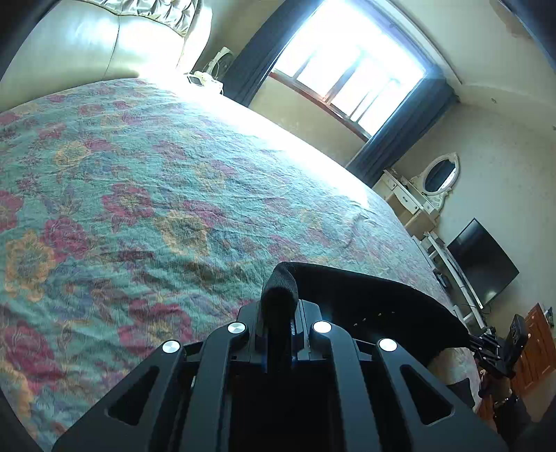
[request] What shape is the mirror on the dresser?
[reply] The mirror on the dresser is oval.
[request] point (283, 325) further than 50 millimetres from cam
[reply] yes
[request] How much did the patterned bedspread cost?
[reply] Can't tell from the photo
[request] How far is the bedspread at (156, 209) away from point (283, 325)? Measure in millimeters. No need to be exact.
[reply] 272 millimetres
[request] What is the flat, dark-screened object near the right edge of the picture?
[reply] A television
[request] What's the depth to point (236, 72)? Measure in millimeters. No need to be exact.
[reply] 2100 millimetres
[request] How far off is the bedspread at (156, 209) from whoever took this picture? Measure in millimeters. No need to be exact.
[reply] 276 millimetres
